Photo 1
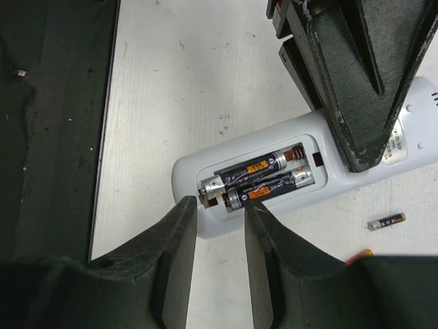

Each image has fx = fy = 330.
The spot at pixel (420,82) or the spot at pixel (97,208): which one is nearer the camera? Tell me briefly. The spot at pixel (420,82).
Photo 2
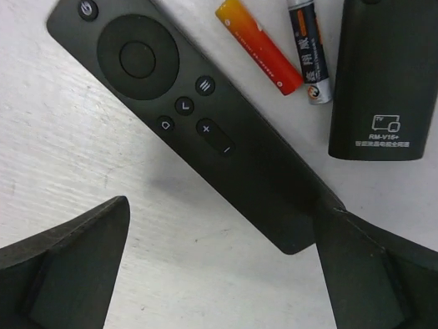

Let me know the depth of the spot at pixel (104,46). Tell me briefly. 12.7 centimeters or so.
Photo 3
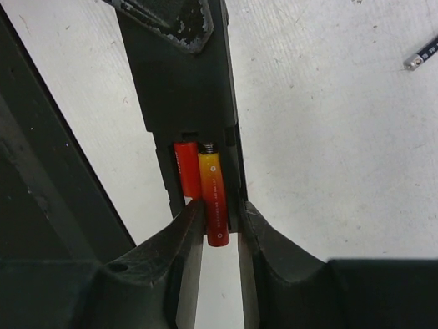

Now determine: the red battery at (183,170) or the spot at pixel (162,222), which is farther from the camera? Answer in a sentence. I think the spot at pixel (162,222).
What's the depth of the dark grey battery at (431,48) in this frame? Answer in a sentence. The dark grey battery at (431,48) sits about 25.2 centimeters away.
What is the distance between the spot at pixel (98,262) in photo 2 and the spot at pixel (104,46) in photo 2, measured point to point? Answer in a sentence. I'd say 8.1 centimeters.
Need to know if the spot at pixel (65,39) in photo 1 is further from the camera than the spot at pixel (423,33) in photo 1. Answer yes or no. yes
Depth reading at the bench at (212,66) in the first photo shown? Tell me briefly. Around 34.6 centimeters.
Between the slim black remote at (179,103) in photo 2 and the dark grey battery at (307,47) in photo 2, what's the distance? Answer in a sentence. The distance is about 5.4 centimeters.
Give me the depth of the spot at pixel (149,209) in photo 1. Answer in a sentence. I'd say 32.3 centimeters.
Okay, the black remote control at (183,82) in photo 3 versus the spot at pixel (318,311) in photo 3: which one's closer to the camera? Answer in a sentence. The spot at pixel (318,311) in photo 3 is closer to the camera.
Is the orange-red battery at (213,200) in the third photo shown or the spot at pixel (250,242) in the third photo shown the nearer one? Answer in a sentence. The nearer one is the spot at pixel (250,242) in the third photo shown.
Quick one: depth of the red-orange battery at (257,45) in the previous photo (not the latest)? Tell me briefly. 12.3 centimeters from the camera.
